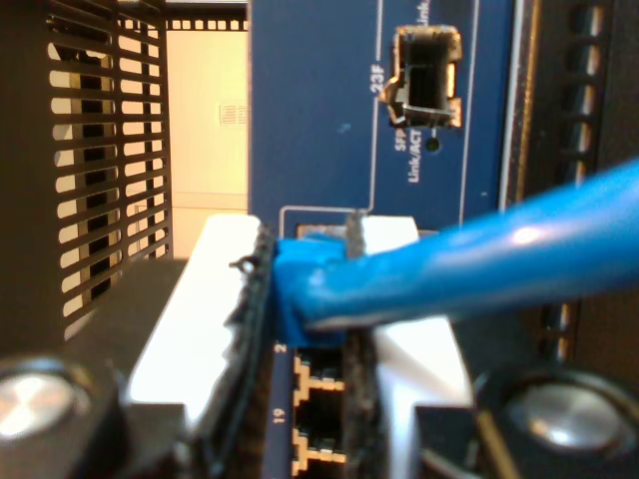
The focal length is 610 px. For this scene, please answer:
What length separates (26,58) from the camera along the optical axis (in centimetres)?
29.8

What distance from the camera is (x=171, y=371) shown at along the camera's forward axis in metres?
0.07

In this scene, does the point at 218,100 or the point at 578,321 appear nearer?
the point at 578,321

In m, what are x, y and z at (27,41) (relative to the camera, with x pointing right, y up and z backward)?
(-0.146, 0.095, -0.298)

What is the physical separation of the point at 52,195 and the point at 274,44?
0.864 feet

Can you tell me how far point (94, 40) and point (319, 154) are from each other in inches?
12.33

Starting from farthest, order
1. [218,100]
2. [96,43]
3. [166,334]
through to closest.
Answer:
1. [218,100]
2. [96,43]
3. [166,334]

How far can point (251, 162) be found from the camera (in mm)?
106

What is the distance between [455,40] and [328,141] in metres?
0.03

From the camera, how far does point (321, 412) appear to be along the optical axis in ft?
0.38

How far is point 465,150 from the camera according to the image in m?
0.10

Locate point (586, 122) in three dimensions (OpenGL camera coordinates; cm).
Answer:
(3.8, 1.7, -9.1)

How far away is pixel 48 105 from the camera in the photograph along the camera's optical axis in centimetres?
31.9

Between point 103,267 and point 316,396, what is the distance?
307 millimetres

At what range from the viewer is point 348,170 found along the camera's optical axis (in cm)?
10.5

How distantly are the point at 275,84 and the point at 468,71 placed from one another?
3.2cm

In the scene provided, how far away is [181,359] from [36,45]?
0.29 metres

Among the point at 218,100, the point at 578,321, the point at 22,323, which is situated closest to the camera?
the point at 578,321

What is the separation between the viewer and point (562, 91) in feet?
0.30

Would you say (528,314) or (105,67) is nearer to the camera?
(528,314)

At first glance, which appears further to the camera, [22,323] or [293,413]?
[22,323]

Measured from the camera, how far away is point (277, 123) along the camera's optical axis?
4.09 inches

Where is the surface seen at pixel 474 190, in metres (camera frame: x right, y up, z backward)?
(0.025, 0.008, -0.103)
